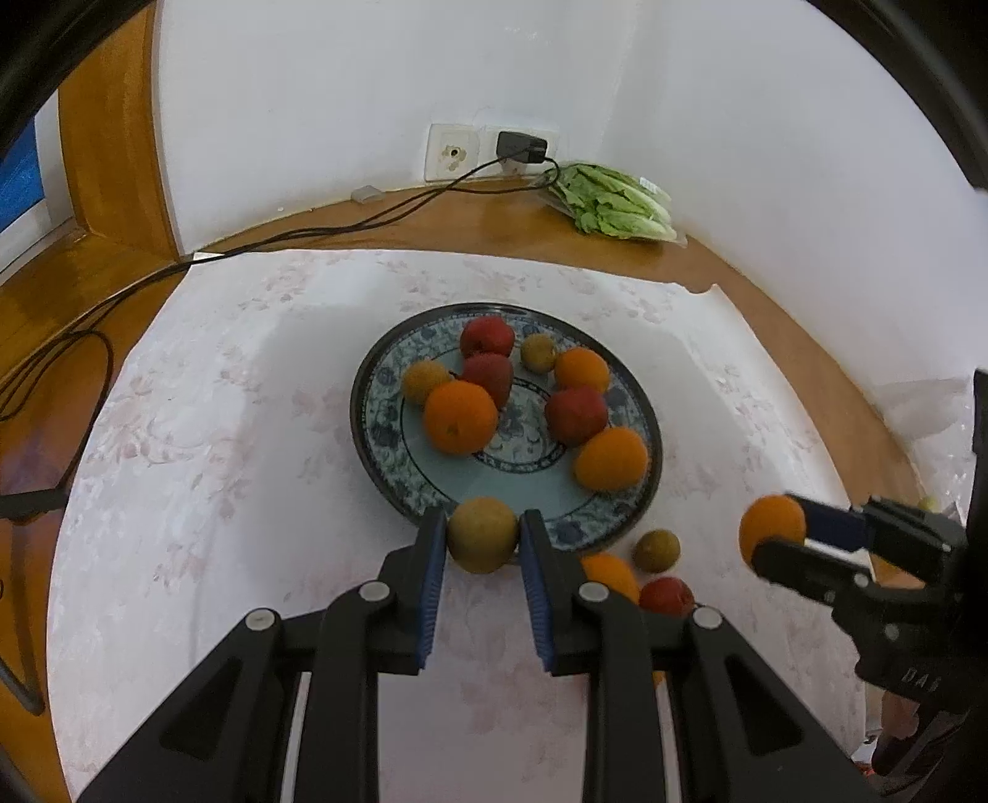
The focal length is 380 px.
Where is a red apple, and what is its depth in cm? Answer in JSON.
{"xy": [665, 596], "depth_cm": 14.0}
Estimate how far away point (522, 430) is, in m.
0.21
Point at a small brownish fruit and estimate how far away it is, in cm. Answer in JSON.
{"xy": [656, 550], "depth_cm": 16.2}
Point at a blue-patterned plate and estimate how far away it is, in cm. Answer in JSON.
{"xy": [383, 433], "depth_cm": 18.8}
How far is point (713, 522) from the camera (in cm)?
19.8
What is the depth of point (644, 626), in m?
0.07
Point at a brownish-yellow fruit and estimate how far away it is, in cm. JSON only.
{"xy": [482, 535], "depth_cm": 11.0}
